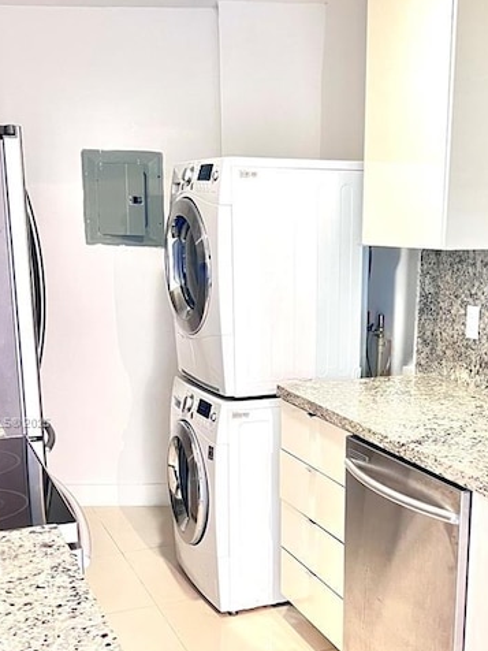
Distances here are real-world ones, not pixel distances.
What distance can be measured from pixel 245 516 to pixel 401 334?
3.13ft

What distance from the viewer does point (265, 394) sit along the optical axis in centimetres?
302

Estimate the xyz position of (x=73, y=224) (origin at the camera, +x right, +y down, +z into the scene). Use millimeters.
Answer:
(-855, -495, 4259)

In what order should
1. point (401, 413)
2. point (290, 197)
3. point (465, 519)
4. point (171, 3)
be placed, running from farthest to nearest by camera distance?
point (171, 3), point (290, 197), point (401, 413), point (465, 519)

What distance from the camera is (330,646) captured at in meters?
2.84

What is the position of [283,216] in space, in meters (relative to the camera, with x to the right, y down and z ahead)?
(0.15, -0.38, 2.97)

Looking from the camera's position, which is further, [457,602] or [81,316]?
[81,316]

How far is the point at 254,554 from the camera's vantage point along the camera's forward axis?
3061mm

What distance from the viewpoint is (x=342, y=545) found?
100.0 inches

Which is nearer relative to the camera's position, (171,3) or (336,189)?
(336,189)

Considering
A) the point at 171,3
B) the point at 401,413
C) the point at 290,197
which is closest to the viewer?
the point at 401,413

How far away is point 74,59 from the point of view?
4161mm

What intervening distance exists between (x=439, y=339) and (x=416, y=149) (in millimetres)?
766

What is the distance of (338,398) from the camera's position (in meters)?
2.69

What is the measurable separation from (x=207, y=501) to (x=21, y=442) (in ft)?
3.77

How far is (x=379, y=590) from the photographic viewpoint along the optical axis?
7.48ft

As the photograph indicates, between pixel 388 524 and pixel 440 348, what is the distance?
1.01 m

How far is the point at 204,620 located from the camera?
10.0 feet

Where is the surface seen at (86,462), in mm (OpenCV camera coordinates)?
(-840, 740, 4360)

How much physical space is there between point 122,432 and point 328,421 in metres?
2.03

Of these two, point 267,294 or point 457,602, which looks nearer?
point 457,602

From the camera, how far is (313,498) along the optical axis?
2.72 m

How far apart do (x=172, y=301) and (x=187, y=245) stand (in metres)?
0.28
